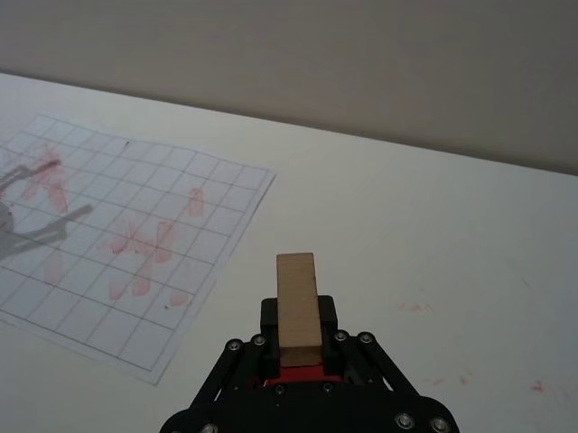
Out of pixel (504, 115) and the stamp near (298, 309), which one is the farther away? Pixel (504, 115), I'd say.
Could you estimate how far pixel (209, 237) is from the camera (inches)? 11.6in.
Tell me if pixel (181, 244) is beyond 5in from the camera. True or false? true
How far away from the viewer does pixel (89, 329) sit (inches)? 9.7in.
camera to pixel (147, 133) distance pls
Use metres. I'd say 0.374m.
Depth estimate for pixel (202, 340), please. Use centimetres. Looks like 24.1cm.
